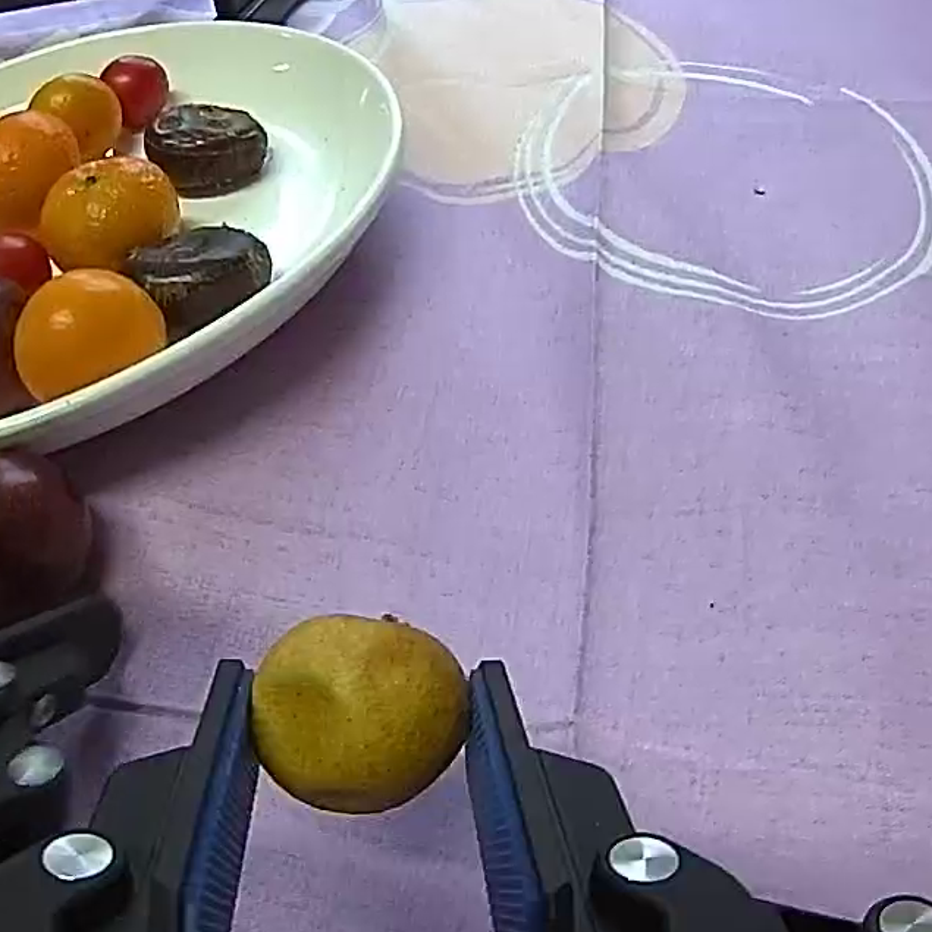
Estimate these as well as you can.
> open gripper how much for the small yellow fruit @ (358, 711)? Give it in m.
Around 0.028 m.
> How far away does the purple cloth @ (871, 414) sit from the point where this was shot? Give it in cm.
Around 20.0 cm.
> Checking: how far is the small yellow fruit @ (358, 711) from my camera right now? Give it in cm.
Around 10.5 cm.
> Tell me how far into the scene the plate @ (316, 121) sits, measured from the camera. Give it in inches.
Around 12.2 in.
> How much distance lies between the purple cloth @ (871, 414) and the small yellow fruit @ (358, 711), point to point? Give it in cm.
Around 16.4 cm.
